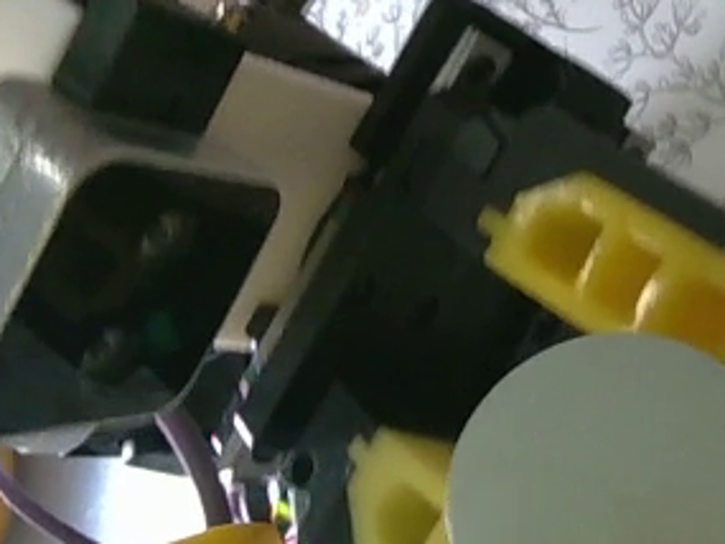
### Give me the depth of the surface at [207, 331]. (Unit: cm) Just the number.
15.2

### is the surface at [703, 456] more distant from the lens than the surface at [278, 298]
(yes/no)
No

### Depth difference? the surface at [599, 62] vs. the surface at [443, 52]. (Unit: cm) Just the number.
26.6

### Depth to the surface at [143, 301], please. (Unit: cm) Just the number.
14.0

